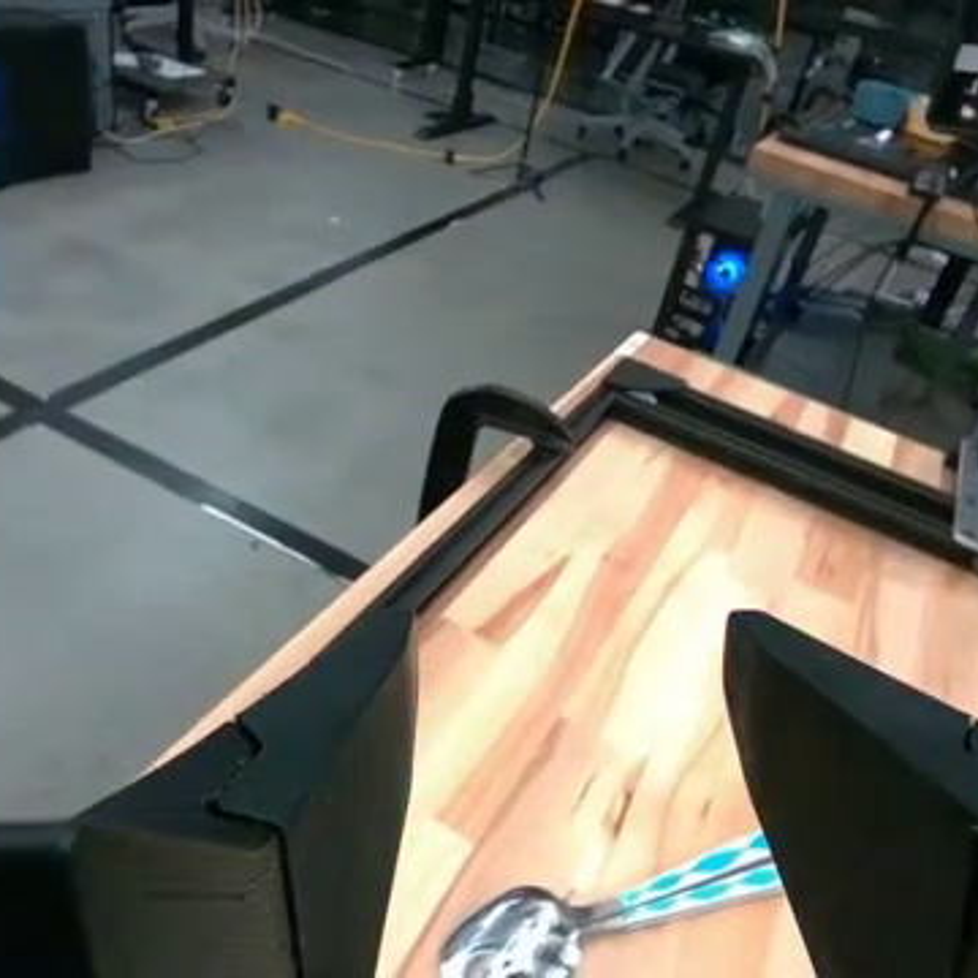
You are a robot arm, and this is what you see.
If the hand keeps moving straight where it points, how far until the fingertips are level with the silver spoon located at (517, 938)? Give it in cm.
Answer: 17.1 cm.
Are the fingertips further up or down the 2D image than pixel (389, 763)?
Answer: Up.
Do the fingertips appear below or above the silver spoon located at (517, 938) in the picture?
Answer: Above.
